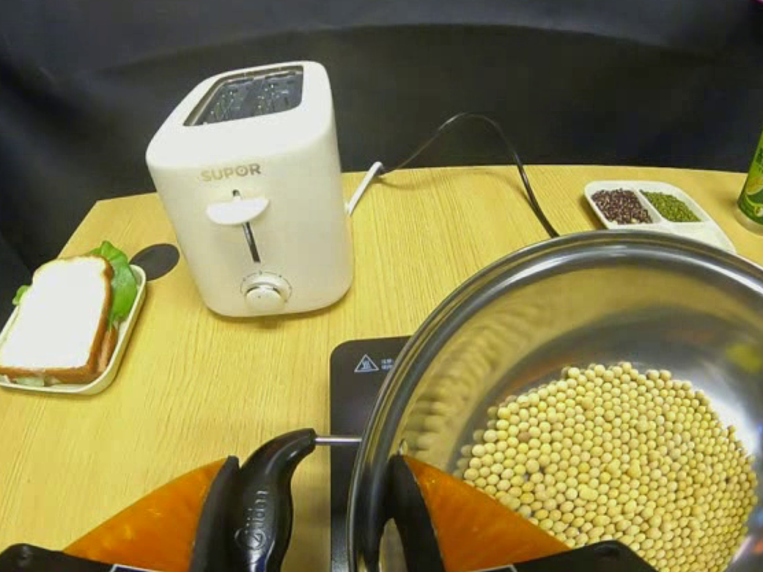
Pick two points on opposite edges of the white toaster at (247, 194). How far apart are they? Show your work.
Physical size ≈ 11.1 cm
Endpoints: (163, 206), (341, 181)
Size in the image = sqrt((341 - 163)^2 + (206 - 181)^2) = 180 px
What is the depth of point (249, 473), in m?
0.123
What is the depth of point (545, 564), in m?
0.065
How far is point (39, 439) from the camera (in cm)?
25.3
